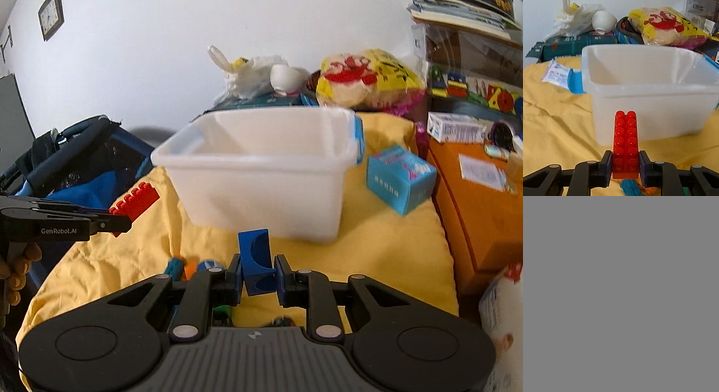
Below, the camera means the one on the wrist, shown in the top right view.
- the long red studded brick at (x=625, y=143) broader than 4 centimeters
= No
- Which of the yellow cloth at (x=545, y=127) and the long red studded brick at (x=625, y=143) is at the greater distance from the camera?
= yellow cloth
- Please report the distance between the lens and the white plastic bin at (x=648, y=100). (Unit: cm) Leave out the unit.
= 25.5
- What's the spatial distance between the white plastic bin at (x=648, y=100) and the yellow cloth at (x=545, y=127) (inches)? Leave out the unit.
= 8.3
